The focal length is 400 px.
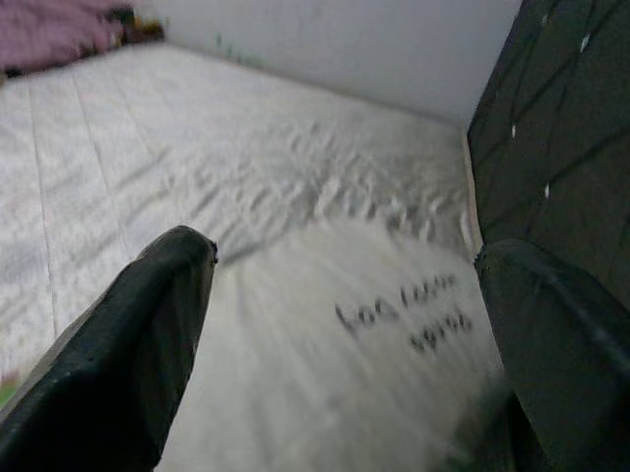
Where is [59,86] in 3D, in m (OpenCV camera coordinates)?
(-0.607, -0.345, 0.956)

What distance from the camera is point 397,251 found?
44.4 cm

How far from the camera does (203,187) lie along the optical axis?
0.739 metres

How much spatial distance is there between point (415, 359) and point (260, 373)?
0.418 feet

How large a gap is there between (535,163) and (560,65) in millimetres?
172

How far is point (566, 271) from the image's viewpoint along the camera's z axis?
2.96 inches

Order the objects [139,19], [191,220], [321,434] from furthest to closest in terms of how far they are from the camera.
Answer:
[139,19] → [191,220] → [321,434]

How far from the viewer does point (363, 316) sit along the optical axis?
1.122 feet

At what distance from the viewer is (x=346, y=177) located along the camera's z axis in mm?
859

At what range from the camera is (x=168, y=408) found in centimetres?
7.6

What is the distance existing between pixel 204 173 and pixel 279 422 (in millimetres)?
597

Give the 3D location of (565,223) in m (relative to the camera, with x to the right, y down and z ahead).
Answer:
(0.303, -0.009, 0.484)

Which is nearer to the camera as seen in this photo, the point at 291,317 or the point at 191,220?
the point at 291,317

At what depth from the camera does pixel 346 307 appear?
347 mm

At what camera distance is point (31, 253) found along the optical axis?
1.798 ft

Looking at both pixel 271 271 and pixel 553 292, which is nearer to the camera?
pixel 553 292

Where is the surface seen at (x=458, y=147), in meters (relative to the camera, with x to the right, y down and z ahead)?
(0.380, -0.220, 1.062)

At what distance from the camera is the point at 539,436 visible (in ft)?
0.252

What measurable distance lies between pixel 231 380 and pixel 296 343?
56mm

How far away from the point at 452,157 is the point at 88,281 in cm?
84.4

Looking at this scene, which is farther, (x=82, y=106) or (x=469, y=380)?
(x=82, y=106)

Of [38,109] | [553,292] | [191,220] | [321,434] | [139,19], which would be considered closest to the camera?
[553,292]

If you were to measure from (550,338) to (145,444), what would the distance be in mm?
73
